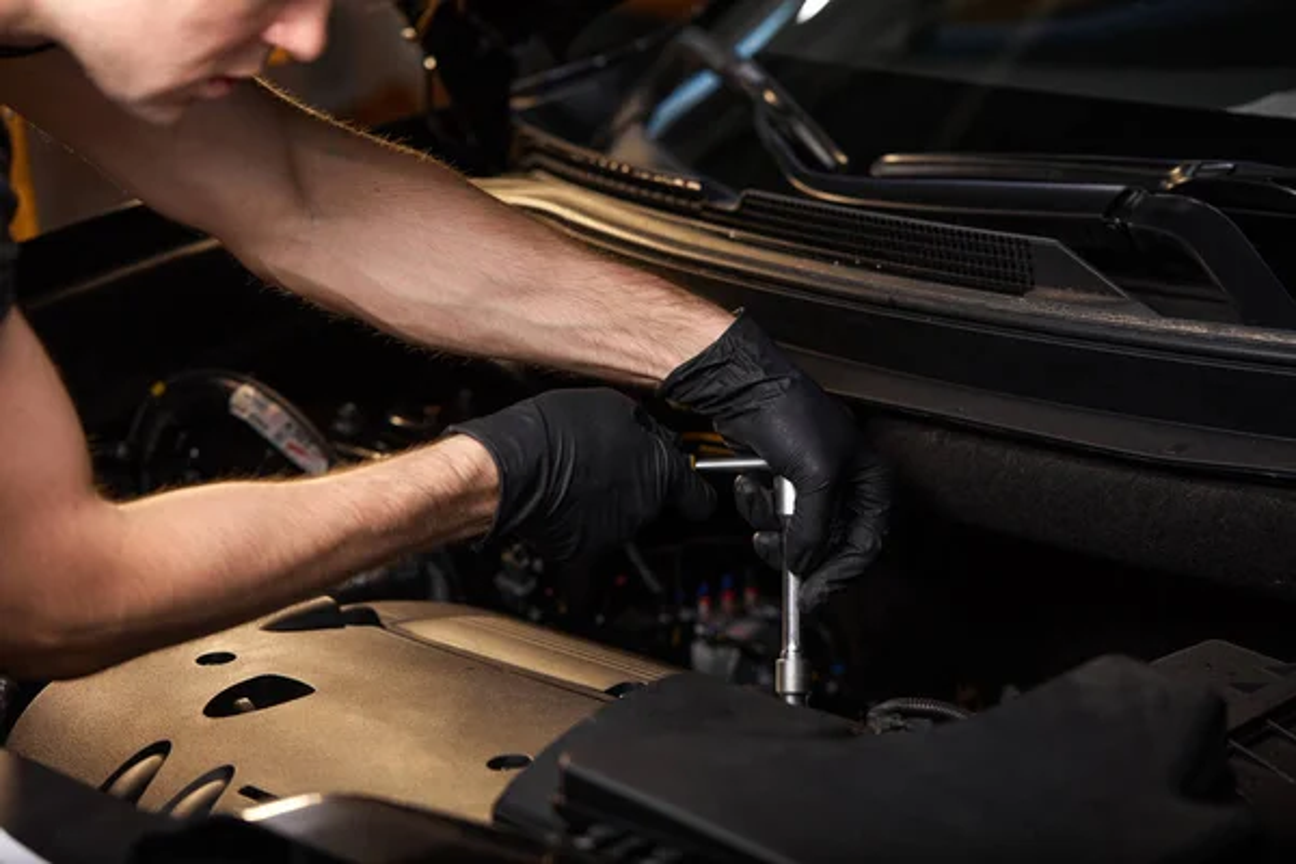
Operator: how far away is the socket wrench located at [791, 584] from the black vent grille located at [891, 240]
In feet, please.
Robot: 1.0 ft
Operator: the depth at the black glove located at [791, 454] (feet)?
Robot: 5.9 ft
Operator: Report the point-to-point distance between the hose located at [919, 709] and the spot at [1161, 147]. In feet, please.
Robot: 1.7 ft
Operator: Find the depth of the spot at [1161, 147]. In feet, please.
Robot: 6.7 ft
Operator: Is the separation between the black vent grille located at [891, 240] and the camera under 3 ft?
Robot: No
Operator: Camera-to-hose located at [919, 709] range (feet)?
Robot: 5.7 ft
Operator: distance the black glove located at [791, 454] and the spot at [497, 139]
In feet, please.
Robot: 2.2 ft
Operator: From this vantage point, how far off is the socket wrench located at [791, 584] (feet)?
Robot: 6.0 ft
